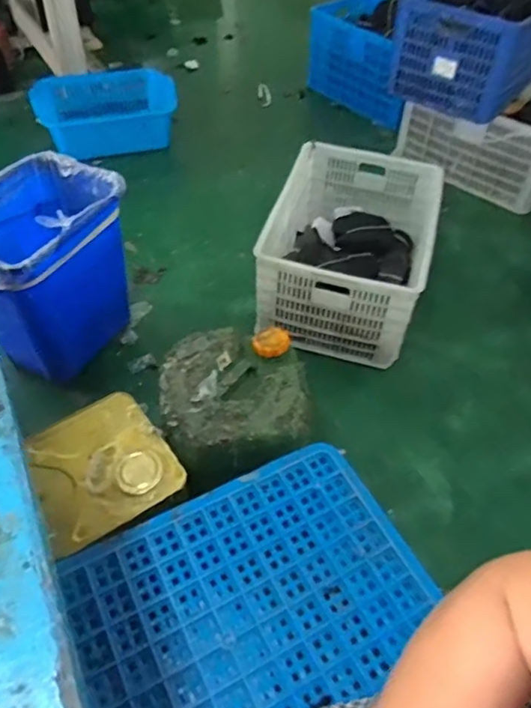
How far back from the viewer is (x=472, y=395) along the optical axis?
1422mm

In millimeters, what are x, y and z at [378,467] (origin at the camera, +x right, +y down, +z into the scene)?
(271, 271, 1318)

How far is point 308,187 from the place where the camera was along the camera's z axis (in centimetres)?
183.0

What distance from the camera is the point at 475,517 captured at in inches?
49.38

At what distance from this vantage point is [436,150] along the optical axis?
2153mm

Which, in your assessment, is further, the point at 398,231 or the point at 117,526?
the point at 398,231

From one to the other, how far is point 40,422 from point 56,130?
1333mm

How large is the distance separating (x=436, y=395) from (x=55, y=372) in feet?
3.251

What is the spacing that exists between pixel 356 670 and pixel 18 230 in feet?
3.999

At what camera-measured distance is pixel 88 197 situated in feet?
4.566

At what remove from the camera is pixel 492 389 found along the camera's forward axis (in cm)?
143.3

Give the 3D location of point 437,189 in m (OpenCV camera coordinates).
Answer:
(0.523, -0.502, 1.664)

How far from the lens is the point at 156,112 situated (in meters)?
2.331

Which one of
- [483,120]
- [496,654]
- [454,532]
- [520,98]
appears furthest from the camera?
[520,98]

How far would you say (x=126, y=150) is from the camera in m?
2.235

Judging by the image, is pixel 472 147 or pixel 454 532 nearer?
pixel 454 532

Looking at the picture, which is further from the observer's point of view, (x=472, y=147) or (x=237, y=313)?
(x=472, y=147)

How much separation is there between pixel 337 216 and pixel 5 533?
5.305 ft

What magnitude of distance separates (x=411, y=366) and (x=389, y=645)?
0.836 m

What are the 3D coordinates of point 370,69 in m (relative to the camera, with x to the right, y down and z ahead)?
(0.472, -1.279, 2.452)

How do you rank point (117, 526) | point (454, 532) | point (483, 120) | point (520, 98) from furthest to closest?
1. point (520, 98)
2. point (483, 120)
3. point (454, 532)
4. point (117, 526)

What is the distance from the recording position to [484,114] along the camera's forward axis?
1874mm

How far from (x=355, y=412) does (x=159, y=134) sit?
58.80 inches
